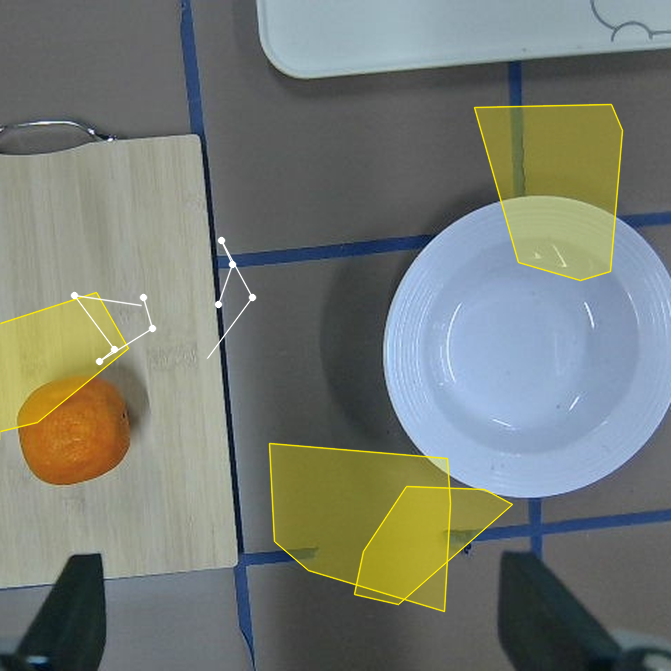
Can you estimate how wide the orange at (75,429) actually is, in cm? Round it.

It measures about 7 centimetres.

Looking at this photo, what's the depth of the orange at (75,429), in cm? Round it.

Somewhere near 43 centimetres.

